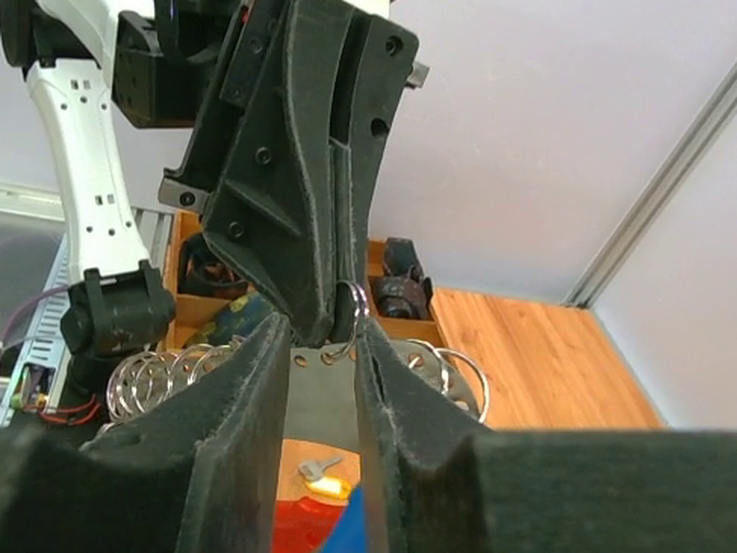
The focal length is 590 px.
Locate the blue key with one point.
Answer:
(344,538)

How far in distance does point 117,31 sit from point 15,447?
0.37 m

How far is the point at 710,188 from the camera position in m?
0.88

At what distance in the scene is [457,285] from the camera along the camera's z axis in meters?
1.02

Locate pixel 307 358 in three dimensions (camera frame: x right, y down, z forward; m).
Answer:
(-0.019, 0.025, 0.184)

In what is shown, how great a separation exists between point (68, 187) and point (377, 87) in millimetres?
384

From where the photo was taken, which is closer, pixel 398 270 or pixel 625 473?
pixel 625 473

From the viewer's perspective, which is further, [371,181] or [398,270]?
[398,270]

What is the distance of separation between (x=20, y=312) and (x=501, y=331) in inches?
25.55

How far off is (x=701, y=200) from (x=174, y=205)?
2.889 ft

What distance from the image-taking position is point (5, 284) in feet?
2.14

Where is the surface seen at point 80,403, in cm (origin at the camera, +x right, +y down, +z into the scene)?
(-27.9, 12.4, 56.4)

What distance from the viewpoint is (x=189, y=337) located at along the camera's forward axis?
682mm

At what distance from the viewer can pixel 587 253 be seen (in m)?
1.03

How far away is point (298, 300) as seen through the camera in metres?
0.18

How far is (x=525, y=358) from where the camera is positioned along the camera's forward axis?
87.7 cm

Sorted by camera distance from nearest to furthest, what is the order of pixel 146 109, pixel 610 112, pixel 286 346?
pixel 286 346
pixel 146 109
pixel 610 112

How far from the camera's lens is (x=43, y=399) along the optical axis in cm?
56.2
